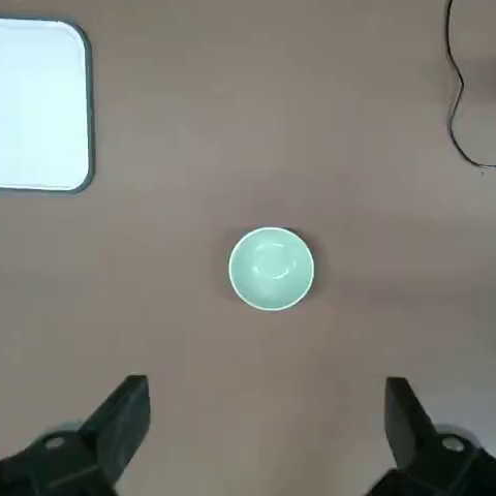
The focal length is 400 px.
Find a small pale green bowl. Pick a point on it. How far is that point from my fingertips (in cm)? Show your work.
Where the fingertips would meet: pixel (269, 383), depth: about 15.6 cm
Small pale green bowl: pixel (272, 264), depth: about 60.5 cm
Forward = object depth - fingertip depth = 60.5 - 15.6 = 44.9 cm
Right of the fingertips: about -2.0 cm
Down from the fingertips: about -3.5 cm
Total distance = sqrt(forward^2 + right^2 + down^2) = sqrt(44.9^2 + (-2.0)^2 + (-3.5)^2) = 45.1 cm
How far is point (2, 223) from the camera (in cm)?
61.9
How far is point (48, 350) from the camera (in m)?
0.648
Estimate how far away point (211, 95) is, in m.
0.584
